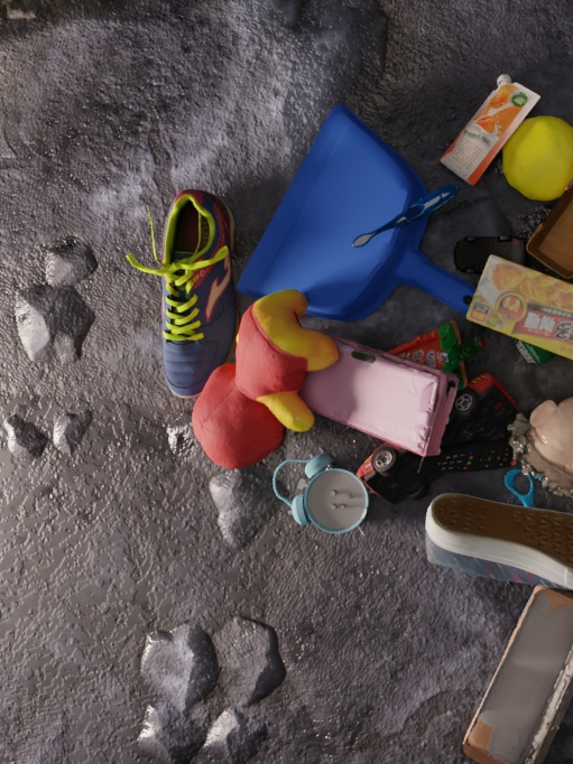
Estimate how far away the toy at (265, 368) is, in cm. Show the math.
Edge pixels: (304, 294), (213, 462)
Real size across the line of sight ≈ 21.2 cm
Size in pixels = √((304 - 213)² + (462 - 294)²) = 191 px
Focal length ≈ 1030 px
Distance from the camera = focal length × real size / size in pixels = 1030 × 21.2 / 191 = 114.3 cm
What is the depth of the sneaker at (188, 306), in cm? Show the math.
Edge pixels: (183, 190), (191, 397)
Real size across the line of sight ≈ 23.9 cm
Size in pixels = √((191 - 183)² + (397 - 190)²) = 207 px
Distance from the camera = focal length × real size / size in pixels = 1030 × 23.9 / 207 = 118.9 cm
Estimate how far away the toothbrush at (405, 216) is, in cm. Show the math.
Edge pixels: (356, 247), (458, 187)
Real size across the line of sight ≈ 12.9 cm
Size in pixels = √((458 - 356)² + (247 - 187)²) = 118 px
Distance from the camera = focal length × real size / size in pixels = 1030 × 12.9 / 118 = 112.6 cm
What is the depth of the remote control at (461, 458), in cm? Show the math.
Edge pixels: (422, 463), (513, 453)
Real size across the line of sight ≈ 10.1 cm
Size in pixels = √((513 - 422)² + (463 - 453)²) = 92 px
Distance from the camera = focal length × real size / size in pixels = 1030 × 10.1 / 92 = 113.1 cm
